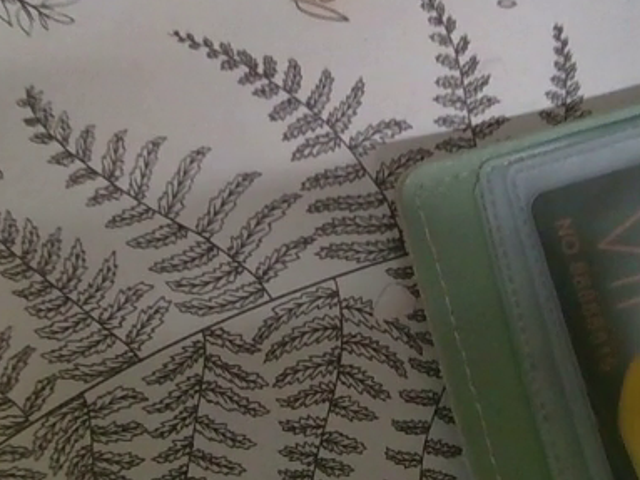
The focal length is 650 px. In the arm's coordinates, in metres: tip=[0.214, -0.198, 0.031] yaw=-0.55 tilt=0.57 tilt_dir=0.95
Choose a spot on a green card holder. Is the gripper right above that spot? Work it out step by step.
Green card holder: pixel (513, 378)
Spot straight below the gripper: (302, 362)
Offset right in the picture ≈ 0.034 m
Offset up in the picture ≈ -0.002 m
Picture right, in the arm's axes = (cos(yaw), sin(yaw)) = (cos(-0.55), sin(-0.55)) = (0.853, -0.523)
Picture up, in the arm's axes = (-sin(yaw), cos(yaw)) = (0.523, 0.853)
Move = offset right × picture right + offset up × picture up = 0.034 × (0.853, -0.523) + (-0.002) × (0.523, 0.853) = (0.028, -0.019) m
Goal = tip + move = (0.214, -0.198) + (0.028, -0.019) = (0.242, -0.217) m
Length of the move = √(0.028² + (-0.019)²) = 0.034 m
Lined up (within 0.02 m)? 0.034 ≥ 0.02, so no
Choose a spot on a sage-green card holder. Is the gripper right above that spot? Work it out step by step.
Sage-green card holder: pixel (587, 245)
Spot straight below the gripper: (302, 362)
Offset right in the picture ≈ 0.046 m
Offset up in the picture ≈ 0.019 m
Picture right, in the arm's axes = (cos(yaw), sin(yaw)) = (cos(-0.55), sin(-0.55)) = (0.853, -0.523)
Picture up, in the arm's axes = (-sin(yaw), cos(yaw)) = (0.523, 0.853)
Move = offset right × picture right + offset up × picture up = 0.046 × (0.853, -0.523) + 0.019 × (0.523, 0.853) = (0.049, -0.008) m
Goal = tip + move = (0.214, -0.198) + (0.049, -0.008) = (0.263, -0.206) m
Length of the move = √(0.049² + (-0.008)²) = 0.050 m
Lined up (within 0.02 m)? 0.050 ≥ 0.02, so no
